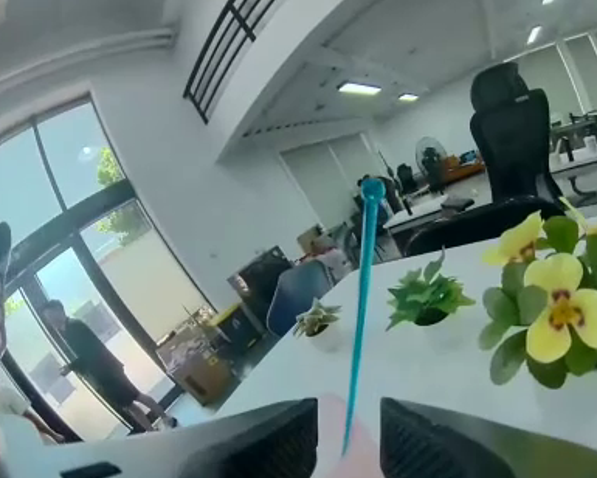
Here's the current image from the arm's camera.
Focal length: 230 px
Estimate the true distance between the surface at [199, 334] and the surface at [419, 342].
About 8.6 ft apart.
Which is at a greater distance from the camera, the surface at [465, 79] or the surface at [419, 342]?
The more distant is the surface at [465, 79].
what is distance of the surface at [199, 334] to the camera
I'd say 7.9 ft.
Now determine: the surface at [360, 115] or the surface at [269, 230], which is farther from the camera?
The more distant is the surface at [360, 115].
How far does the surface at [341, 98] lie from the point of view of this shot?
13.0 ft, roughly.
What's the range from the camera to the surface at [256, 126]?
It's about 11.9 ft away.
